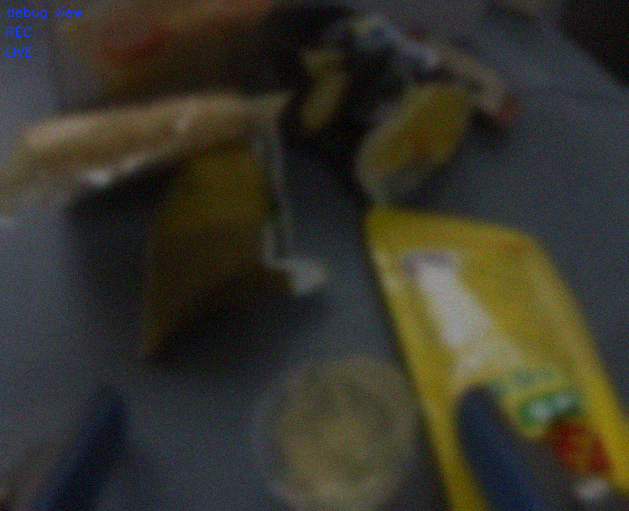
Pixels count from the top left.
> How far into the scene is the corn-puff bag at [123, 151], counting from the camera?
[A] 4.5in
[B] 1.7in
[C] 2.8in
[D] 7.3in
[A]
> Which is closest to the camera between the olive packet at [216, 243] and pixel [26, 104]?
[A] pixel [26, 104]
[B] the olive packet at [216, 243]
[B]
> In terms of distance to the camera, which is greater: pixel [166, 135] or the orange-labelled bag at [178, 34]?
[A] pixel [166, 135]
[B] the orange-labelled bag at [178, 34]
[B]
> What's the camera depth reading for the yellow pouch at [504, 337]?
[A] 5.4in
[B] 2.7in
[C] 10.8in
[A]
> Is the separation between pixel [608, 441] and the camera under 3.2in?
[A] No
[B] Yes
[A]
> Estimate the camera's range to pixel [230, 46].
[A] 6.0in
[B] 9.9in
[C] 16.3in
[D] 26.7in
[A]
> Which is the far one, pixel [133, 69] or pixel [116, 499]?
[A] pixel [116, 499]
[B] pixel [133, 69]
[B]
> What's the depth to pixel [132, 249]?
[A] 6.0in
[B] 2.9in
[A]
